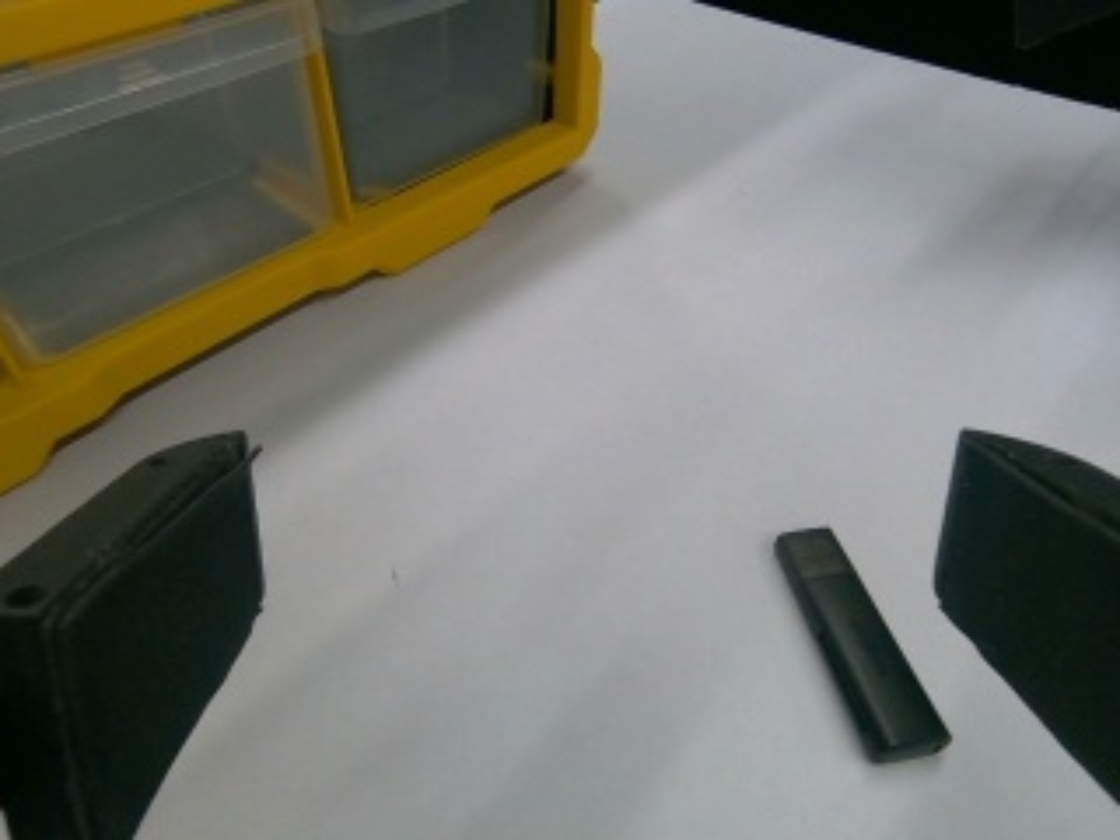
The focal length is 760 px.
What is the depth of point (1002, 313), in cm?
28.8
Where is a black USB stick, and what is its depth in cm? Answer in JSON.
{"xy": [897, 719], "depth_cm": 17.0}
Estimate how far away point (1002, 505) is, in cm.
8.3
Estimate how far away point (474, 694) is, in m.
0.18
